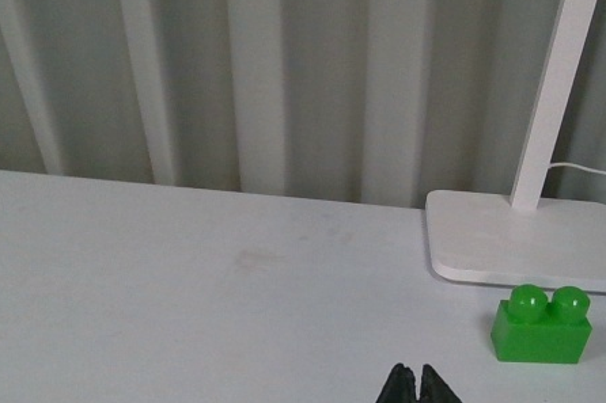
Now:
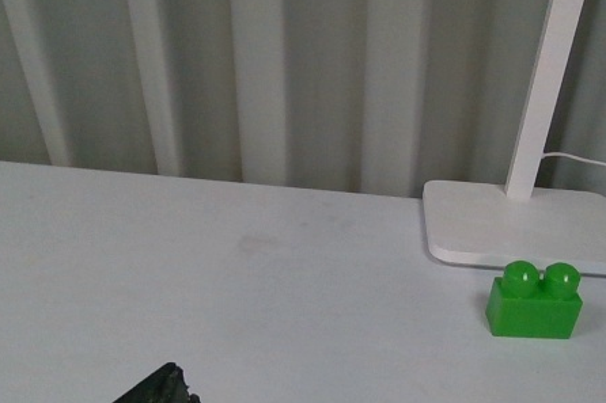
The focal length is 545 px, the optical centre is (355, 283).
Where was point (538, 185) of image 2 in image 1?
[545, 195]
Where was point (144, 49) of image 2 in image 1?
[138, 55]
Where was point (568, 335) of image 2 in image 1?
[576, 360]
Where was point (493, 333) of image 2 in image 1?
[499, 357]
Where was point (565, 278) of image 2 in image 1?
[574, 303]
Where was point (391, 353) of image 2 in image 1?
hidden
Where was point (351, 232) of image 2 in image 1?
[351, 246]
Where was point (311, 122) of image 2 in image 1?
[311, 130]
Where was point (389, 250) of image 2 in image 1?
[391, 265]
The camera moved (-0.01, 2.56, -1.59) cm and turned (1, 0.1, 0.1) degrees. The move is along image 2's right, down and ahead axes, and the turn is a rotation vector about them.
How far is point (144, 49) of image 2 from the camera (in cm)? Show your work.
Same point in image 1: (138, 55)
Lens distortion: small
Corrected for the turn = (138, 55) rotated by (-1, -0.1, -0.1) degrees = (138, 66)
Shift in y = 66 - 49 = 17 px
Pixels from centre = 66 - 283 = -217 px
Depth = (focal length · move down - pixels from centre · move ahead) / shift = (545 · 2.56 - (-217) · (-1.59)) / 17 = (1395.2 - 345.03) / 17 = 1050.17 / 17 = 61.8 cm
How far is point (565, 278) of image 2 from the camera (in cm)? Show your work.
Same point in image 1: (574, 303)
Lens distortion: small
Corrected for the turn = (574, 303) rotated by (-1, -0.1, -0.1) degrees = (573, 312)
Shift in y = 312 - 278 = 34 px
Pixels from centre = 312 - 283 = 29 px
Depth = (focal length · move down - pixels from centre · move ahead) / shift = (545 · 2.56 - 29 · (-1.59)) / 34 = (1395.2 - (-46.11)) / 34 = 1441.31 / 34 = 42.4 cm
